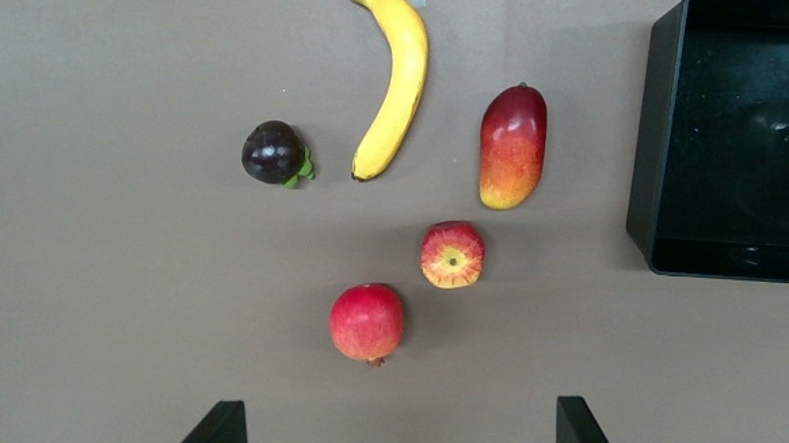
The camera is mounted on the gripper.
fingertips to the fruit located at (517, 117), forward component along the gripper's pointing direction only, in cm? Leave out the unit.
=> 33.2
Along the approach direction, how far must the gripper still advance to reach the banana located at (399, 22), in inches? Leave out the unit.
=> 13.8
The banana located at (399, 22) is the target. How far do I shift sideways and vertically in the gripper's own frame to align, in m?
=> 0.027 left, 0.211 up
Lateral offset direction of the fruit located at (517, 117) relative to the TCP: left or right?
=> right
